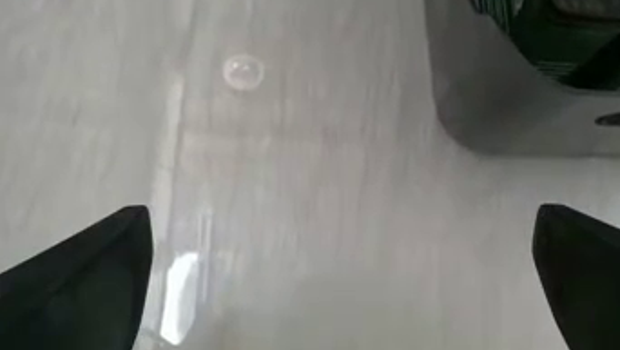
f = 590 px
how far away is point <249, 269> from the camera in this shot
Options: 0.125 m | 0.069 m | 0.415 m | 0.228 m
0.228 m
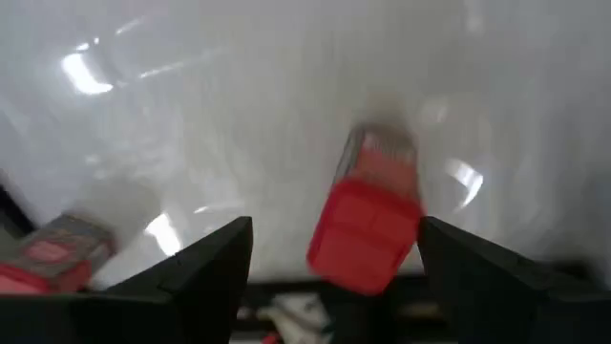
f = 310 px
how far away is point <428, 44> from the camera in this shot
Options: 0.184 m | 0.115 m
0.184 m
